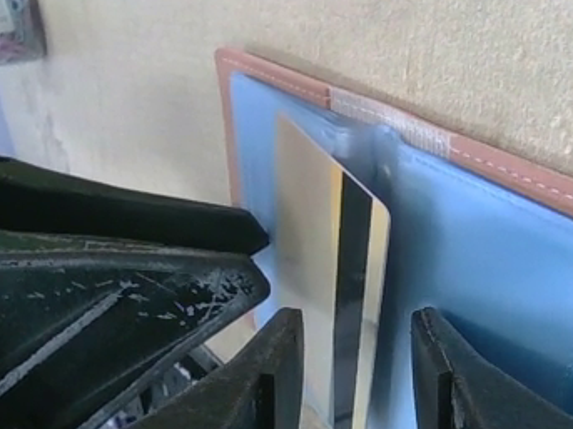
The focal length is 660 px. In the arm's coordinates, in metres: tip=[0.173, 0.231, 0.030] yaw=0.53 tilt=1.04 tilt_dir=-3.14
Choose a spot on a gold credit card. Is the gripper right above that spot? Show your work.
Gold credit card: pixel (329, 237)
Spot straight below the gripper: (382, 311)
Offset right in the picture ≈ -0.018 m
Offset up in the picture ≈ 0.012 m
Picture right, in the arm's axes = (cos(yaw), sin(yaw)) = (cos(0.53), sin(0.53)) = (0.863, 0.506)
Picture up, in the arm's axes = (-sin(yaw), cos(yaw)) = (-0.506, 0.863)
Move = offset right * picture right + offset up * picture up = -0.018 * (0.863, 0.506) + 0.012 * (-0.506, 0.863) = (-0.022, 0.001) m
Goal = tip + move = (0.173, 0.231) + (-0.022, 0.001) = (0.151, 0.232) m
Distance to move = sqrt((-0.022)^2 + 0.001^2) = 0.022 m
Lined up (within 0.02 m)? 0.022 >= 0.02, so no
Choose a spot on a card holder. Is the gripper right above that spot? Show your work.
Card holder: pixel (545, 292)
Spot straight below the gripper: (382, 311)
Offset right in the picture ≈ 0.039 m
Offset up in the picture ≈ 0.020 m
Picture right, in the arm's axes = (cos(yaw), sin(yaw)) = (cos(0.53), sin(0.53)) = (0.863, 0.506)
Picture up, in the arm's axes = (-sin(yaw), cos(yaw)) = (-0.506, 0.863)
Move = offset right * picture right + offset up * picture up = 0.039 * (0.863, 0.506) + 0.020 * (-0.506, 0.863) = (0.024, 0.037) m
Goal = tip + move = (0.173, 0.231) + (0.024, 0.037) = (0.197, 0.268) m
Distance to move = sqrt(0.024^2 + 0.037^2) = 0.044 m
Lined up (within 0.02 m)? 0.044 >= 0.02, so no
